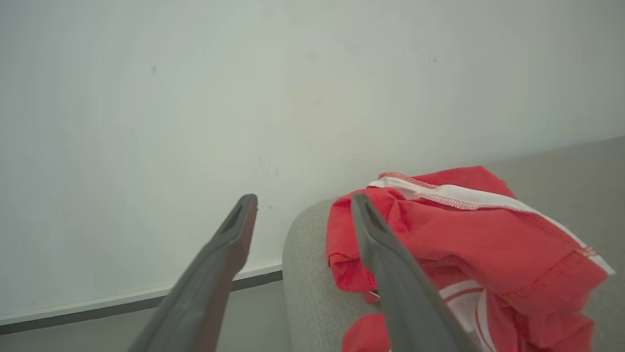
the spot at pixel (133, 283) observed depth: 62 cm
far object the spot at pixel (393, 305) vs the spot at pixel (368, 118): The spot at pixel (368, 118)
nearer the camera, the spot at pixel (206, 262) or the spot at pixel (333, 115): The spot at pixel (206, 262)
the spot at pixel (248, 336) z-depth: 56 cm
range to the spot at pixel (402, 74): 47 cm
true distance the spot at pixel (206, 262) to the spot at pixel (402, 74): 52 cm
